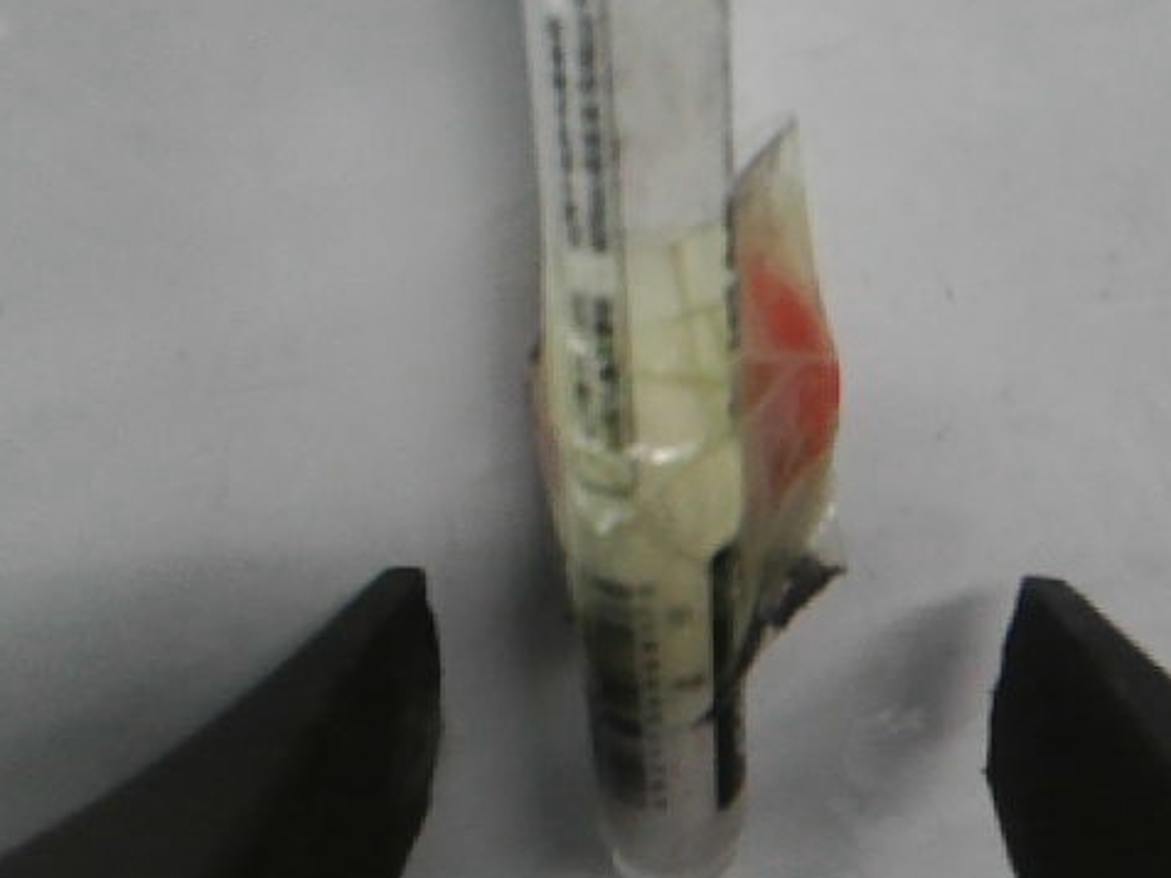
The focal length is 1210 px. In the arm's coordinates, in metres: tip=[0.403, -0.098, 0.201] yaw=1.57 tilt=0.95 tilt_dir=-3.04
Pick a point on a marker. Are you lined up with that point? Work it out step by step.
Marker: at (633, 343)
Going straight down, the gripper lands at: (717, 659)
Gap right in the picture ≈ -0.003 m
Gap up in the picture ≈ 0.013 m
Picture right, in the arm's axes = (cos(yaw), sin(yaw)) = (cos(1.57), sin(1.57)) = (0.001, 1.000)
Picture up, in the arm's axes = (-sin(yaw), cos(yaw)) = (-1.000, 0.001)
Move = gap right × picture right + gap up × picture up = -0.003 × (0.001, 1.000) + 0.013 × (-1.000, 0.001) = (-0.013, -0.003) m
New position = tip + move = (0.403, -0.098) + (-0.013, -0.003) = (0.390, -0.101) m
Length of the move = √((-0.013)² + (-0.003)²) = 0.013 m
Lined up (within 0.02 m)? 0.013 < 0.02, so yes
